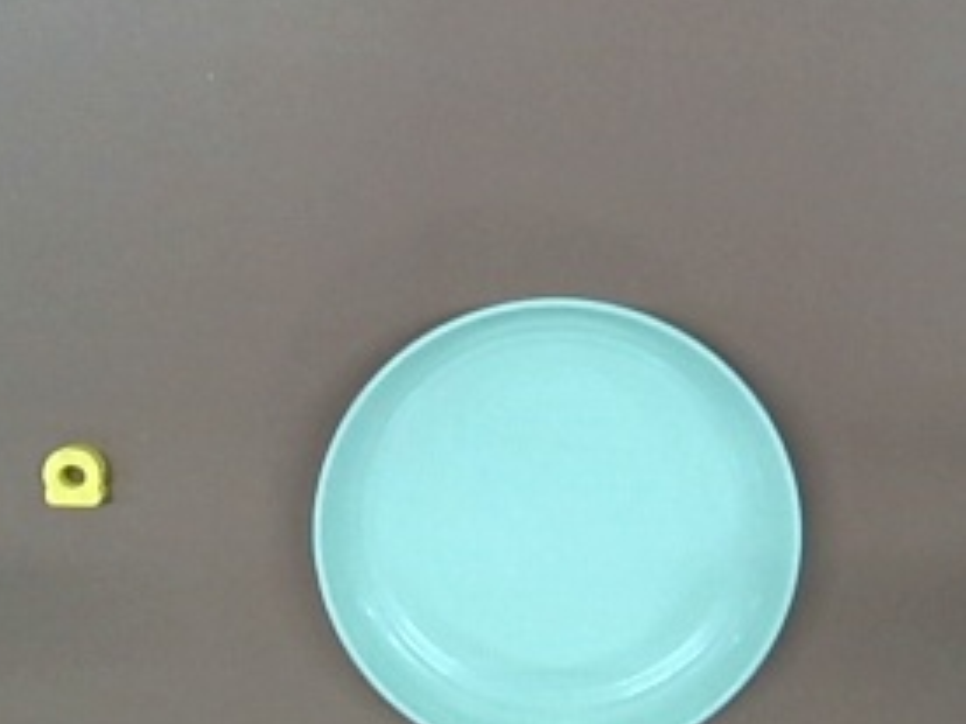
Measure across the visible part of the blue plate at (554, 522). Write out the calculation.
Real span ≈ 19.8 cm
Edge pixels: (316, 533), (799, 533)
Apparent span = 799 - 316 = 483 px
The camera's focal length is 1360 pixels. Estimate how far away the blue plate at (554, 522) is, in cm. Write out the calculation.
Distance from the camera = focal length × real span / apparent span = 1360 × 19.8 / 483 = 55.8 cm
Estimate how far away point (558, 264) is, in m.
0.559
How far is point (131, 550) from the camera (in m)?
0.583
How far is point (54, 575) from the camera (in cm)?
58.5
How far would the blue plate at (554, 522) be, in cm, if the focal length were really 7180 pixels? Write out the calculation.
Distance from the camera = focal length × real span / apparent span = 7180 × 19.8 / 483 = 294.3 cm
